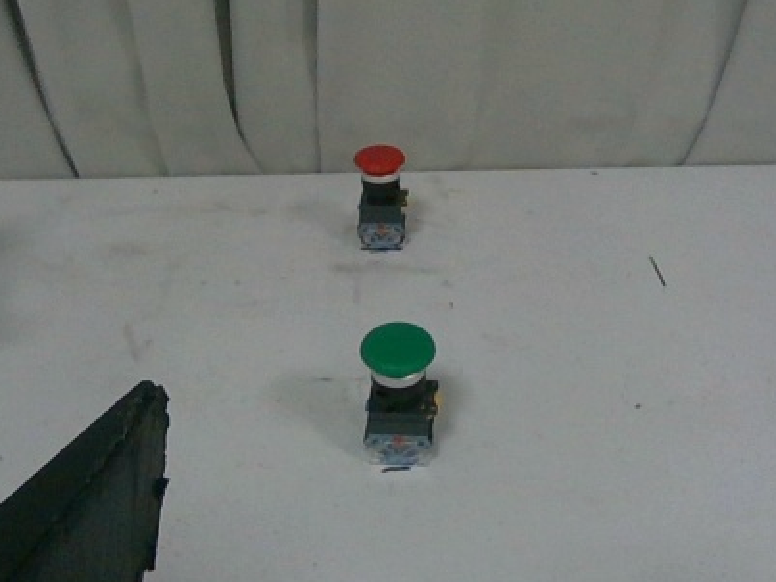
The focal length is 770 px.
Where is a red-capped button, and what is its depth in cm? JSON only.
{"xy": [375, 160], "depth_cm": 56.9}
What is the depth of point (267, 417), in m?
0.451
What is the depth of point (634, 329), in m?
0.512
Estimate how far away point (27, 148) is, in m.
0.692
